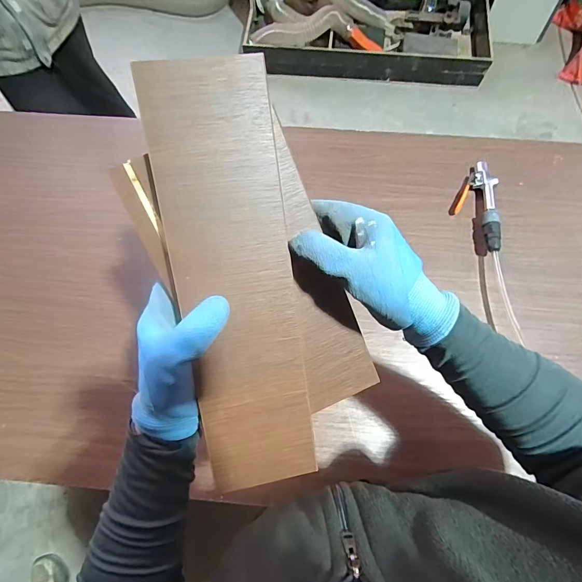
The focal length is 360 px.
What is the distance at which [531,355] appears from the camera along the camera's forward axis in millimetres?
293

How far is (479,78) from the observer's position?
6.316ft

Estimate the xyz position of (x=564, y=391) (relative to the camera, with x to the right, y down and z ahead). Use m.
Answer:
(0.218, 0.081, 0.286)

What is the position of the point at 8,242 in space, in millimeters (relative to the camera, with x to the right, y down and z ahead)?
(-465, -80, 589)

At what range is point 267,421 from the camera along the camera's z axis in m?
0.313

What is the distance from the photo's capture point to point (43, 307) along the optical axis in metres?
0.550

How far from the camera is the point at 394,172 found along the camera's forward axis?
2.025 ft

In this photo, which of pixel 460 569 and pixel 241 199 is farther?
pixel 241 199

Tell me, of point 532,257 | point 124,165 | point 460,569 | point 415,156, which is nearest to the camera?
point 460,569

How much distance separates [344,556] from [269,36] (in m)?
2.281

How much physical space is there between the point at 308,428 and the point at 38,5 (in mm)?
1381

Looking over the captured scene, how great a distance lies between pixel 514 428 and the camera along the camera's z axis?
29.7 centimetres

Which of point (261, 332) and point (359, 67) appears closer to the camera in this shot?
point (261, 332)

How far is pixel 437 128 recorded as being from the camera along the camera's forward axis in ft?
6.463

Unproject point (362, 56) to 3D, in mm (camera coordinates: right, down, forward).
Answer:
(391, -1276, 1952)

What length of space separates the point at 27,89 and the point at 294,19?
140.3 cm

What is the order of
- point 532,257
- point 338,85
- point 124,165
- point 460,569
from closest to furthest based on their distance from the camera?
point 460,569
point 124,165
point 532,257
point 338,85

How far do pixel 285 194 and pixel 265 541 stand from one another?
10.72 inches

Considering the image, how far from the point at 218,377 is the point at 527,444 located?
0.264 metres

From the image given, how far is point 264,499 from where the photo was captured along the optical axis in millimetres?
450

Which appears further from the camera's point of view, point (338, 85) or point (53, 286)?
point (338, 85)

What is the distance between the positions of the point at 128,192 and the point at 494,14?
2780 millimetres

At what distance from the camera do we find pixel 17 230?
1.963 feet
